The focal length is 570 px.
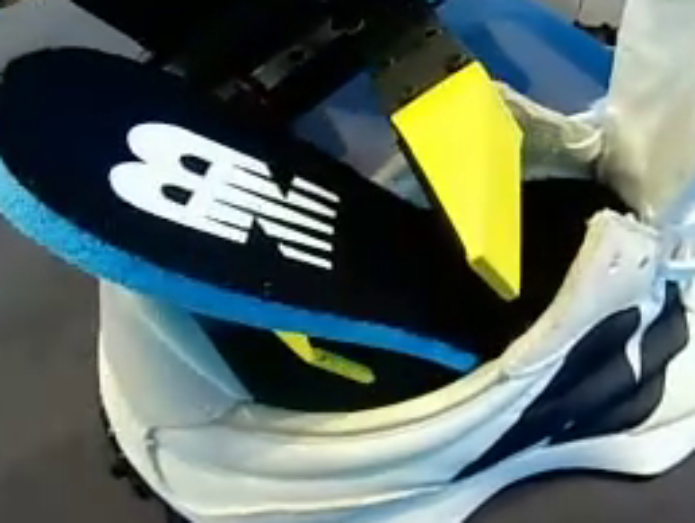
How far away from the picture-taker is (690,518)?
173mm

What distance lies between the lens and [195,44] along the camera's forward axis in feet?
0.519

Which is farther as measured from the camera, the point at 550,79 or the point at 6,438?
the point at 550,79

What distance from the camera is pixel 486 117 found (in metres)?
0.121

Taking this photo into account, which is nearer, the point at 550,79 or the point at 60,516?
the point at 60,516

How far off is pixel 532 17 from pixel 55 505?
57.1cm

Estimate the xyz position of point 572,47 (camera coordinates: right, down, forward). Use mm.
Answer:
(200, -208, 476)

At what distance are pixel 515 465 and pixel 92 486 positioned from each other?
0.159 metres

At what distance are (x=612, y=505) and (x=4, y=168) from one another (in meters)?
0.211

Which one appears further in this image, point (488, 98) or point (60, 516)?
point (60, 516)

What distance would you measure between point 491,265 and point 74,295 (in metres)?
0.231

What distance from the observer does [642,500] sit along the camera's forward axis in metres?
0.181

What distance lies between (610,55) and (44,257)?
484 millimetres

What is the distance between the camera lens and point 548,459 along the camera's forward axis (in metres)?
0.179

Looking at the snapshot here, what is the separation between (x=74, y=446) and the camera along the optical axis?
0.206m

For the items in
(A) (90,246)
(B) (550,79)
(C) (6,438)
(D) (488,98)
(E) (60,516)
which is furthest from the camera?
(B) (550,79)

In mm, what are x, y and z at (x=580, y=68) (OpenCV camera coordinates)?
(192, -174, 441)

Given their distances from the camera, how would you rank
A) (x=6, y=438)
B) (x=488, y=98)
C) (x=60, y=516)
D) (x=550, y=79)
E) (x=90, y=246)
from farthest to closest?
(x=550, y=79) → (x=6, y=438) → (x=60, y=516) → (x=488, y=98) → (x=90, y=246)

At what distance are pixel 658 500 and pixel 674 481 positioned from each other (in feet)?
0.040

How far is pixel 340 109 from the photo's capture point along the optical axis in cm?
37.8

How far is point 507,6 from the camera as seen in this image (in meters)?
0.550

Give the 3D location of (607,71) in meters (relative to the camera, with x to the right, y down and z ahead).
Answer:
(0.218, -0.176, 0.443)

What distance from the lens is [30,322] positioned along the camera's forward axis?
25.5 cm
